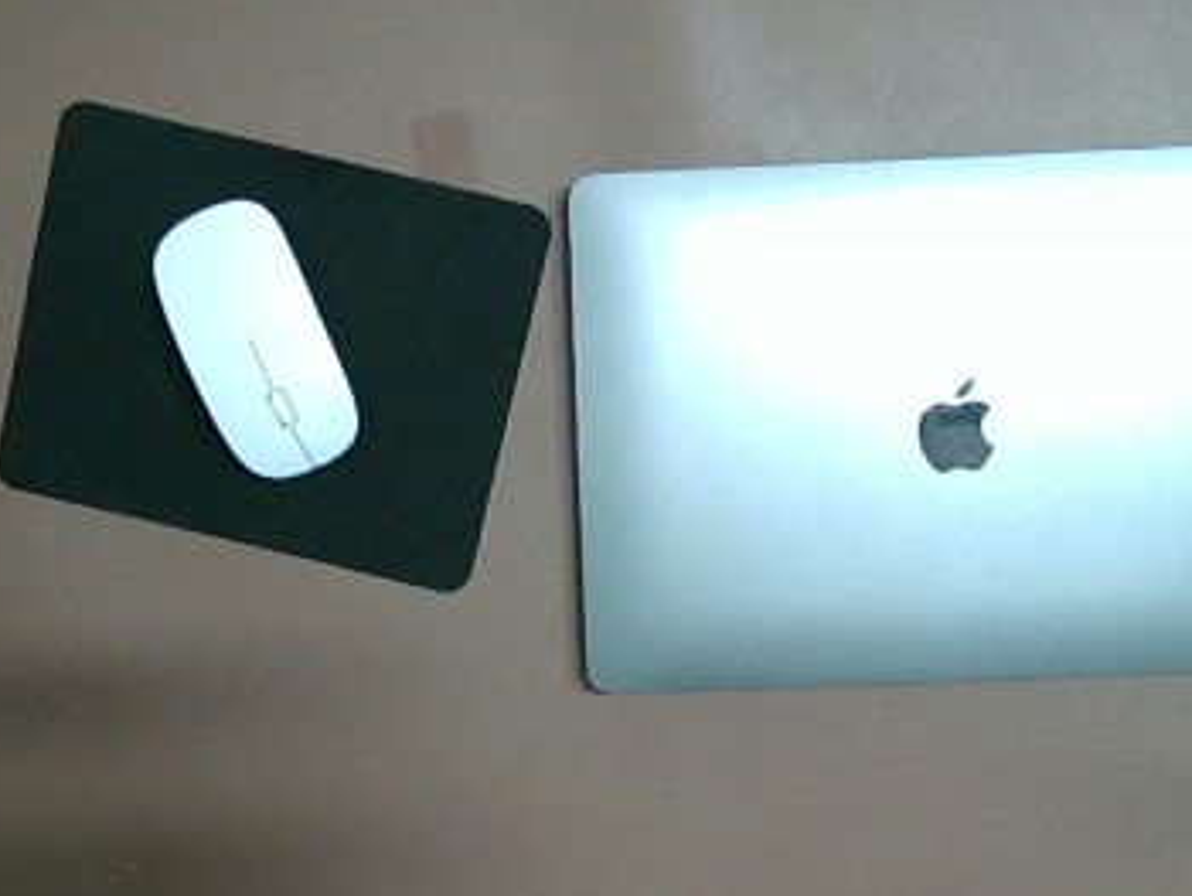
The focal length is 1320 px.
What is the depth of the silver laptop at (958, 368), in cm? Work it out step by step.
Actual size ≈ 20.6 cm
Opposite edges: (951, 163), (971, 677)
Size in pixels = √((971 - 951)² + (677 - 163)²) = 514 px
Distance from the camera = focal length · actual size / size in pixels = 1320 · 20.6 / 514 = 52.9 cm
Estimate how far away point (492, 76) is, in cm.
52.5
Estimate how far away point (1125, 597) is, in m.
0.537
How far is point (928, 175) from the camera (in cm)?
51.7
